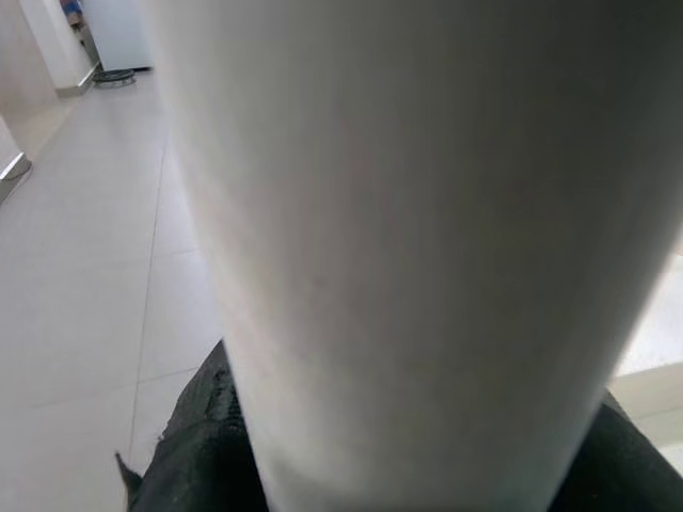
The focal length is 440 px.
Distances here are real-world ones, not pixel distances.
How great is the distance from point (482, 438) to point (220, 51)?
0.193ft

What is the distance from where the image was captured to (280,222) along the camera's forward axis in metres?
0.050

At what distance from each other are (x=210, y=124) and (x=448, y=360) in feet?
0.132

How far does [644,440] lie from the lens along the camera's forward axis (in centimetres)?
6.7

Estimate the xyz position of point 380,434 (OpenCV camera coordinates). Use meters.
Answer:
(0.005, 0.025, 0.060)

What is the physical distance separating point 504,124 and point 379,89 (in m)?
0.013

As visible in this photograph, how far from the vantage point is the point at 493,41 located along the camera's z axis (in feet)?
0.132

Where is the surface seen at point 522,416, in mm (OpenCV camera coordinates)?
(25, 22, 59)

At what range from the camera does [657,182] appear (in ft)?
0.158

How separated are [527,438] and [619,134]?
0.138 ft

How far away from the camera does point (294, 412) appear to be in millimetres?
62

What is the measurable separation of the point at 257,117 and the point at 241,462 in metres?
0.049

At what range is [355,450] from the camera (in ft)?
0.205

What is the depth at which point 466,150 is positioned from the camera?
0.143 ft

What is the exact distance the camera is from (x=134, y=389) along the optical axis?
91.3 centimetres

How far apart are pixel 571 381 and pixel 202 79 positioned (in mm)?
60

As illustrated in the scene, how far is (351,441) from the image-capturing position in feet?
0.203

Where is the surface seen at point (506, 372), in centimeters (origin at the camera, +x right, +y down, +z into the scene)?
(2.1, 1.5, 5.5)
